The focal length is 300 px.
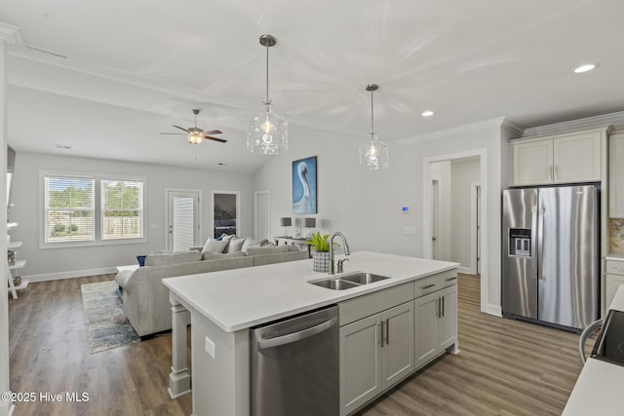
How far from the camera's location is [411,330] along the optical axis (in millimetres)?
2387

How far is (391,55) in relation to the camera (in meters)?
2.35

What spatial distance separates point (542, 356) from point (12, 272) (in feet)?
27.0

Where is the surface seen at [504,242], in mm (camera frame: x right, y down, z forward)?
(2534, 449, 3920)

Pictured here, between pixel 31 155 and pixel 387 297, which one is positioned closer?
pixel 387 297

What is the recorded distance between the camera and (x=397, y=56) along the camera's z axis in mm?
2363

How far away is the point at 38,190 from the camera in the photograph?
6.03 m

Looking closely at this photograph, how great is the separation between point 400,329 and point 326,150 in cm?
497

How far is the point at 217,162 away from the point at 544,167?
6887 millimetres

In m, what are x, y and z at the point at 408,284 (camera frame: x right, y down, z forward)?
(0.76, 0.61, 2.36)

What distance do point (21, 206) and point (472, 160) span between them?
9.10m

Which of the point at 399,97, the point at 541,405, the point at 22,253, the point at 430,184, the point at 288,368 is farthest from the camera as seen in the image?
the point at 22,253

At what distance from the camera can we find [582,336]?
1.27 meters

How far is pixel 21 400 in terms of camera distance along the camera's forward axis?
7.35ft

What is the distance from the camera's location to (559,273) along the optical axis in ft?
11.5

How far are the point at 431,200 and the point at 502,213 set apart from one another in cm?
106

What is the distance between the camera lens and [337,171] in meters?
6.43

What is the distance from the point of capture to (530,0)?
1.73 metres

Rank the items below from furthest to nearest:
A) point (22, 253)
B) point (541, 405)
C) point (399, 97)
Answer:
point (22, 253) → point (399, 97) → point (541, 405)

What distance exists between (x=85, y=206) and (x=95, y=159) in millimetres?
1055

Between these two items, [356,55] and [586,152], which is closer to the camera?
[356,55]

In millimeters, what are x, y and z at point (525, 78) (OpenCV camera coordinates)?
(1953, -1189, 2730)

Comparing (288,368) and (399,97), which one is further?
(399,97)
